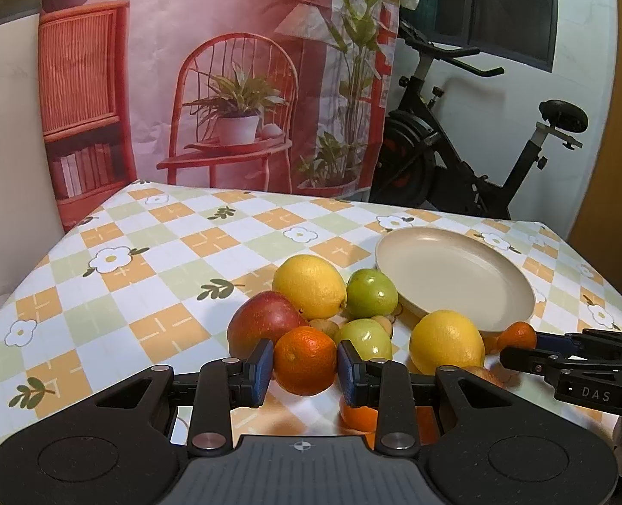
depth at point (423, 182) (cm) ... 136.6
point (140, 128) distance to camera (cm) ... 65.9
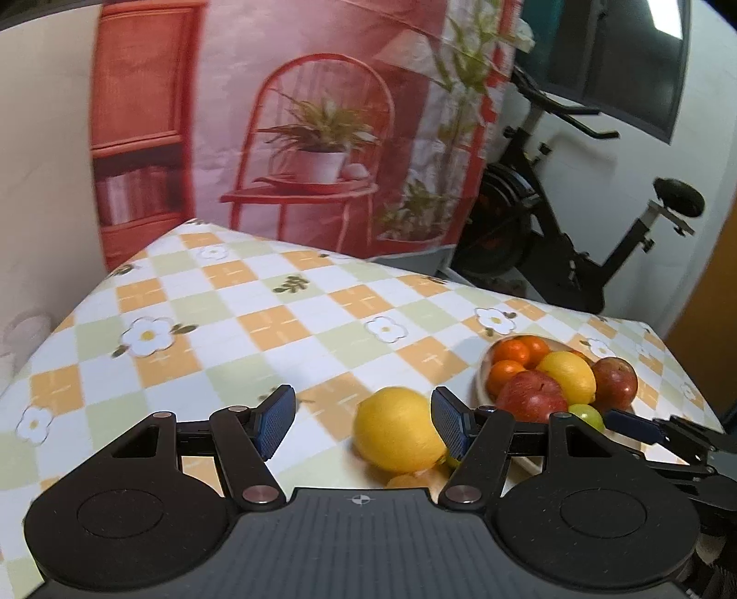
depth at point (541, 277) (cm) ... 123.3
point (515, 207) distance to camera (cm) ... 118.9
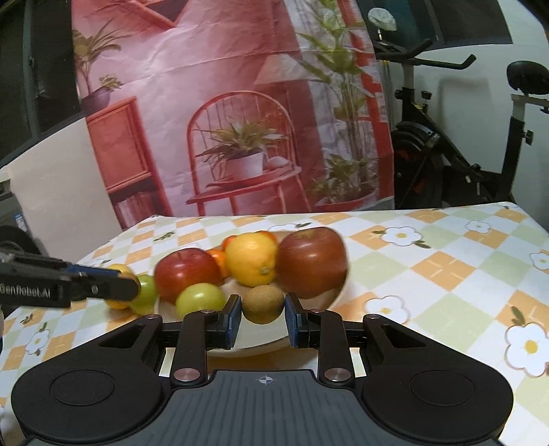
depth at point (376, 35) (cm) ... 110.8
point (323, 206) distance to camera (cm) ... 108.1
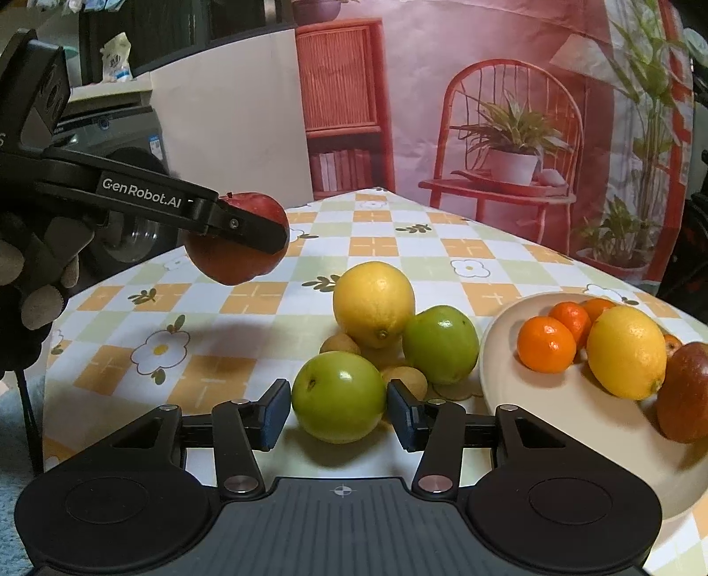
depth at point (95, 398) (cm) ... 19.8
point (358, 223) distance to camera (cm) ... 44.4
